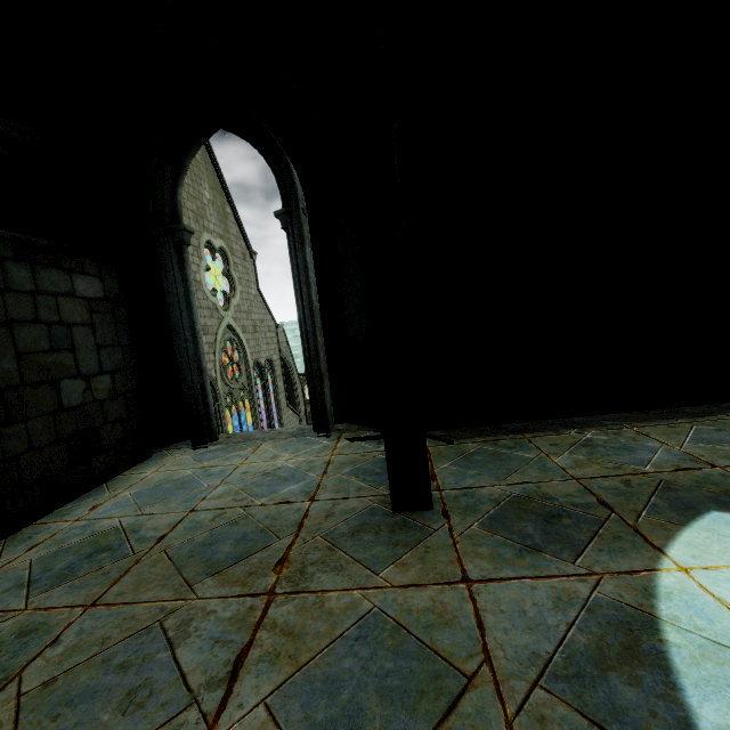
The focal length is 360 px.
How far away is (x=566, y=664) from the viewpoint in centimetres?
161

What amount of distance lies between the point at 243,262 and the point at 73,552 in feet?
73.9

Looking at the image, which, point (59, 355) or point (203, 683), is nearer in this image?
point (203, 683)

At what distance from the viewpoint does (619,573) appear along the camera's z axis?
6.88 ft

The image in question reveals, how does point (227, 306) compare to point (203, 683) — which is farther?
point (227, 306)

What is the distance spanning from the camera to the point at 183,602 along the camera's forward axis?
7.51 feet

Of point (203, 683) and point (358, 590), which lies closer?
point (203, 683)

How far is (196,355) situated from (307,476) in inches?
113

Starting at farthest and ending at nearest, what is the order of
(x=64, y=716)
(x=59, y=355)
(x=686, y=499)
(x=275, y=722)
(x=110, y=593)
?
1. (x=59, y=355)
2. (x=686, y=499)
3. (x=110, y=593)
4. (x=64, y=716)
5. (x=275, y=722)

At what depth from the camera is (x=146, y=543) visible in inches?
120

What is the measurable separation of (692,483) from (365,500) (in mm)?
2704

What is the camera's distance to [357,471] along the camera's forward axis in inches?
159

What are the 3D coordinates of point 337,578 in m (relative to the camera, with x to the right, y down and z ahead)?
(-0.18, 1.37, 2.34)

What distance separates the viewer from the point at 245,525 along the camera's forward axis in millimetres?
3158

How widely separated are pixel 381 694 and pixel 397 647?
0.78 feet

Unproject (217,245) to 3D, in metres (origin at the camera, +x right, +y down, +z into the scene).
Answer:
(-8.01, -6.46, 19.80)

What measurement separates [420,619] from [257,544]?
4.74 ft

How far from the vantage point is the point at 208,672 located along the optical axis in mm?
1781

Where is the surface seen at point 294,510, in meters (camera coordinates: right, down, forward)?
(-0.64, 1.32, 3.32)

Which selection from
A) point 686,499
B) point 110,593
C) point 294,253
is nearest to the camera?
point 110,593

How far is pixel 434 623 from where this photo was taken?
1.91 meters

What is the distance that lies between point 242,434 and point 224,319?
14977 mm

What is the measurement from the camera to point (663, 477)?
3115 millimetres
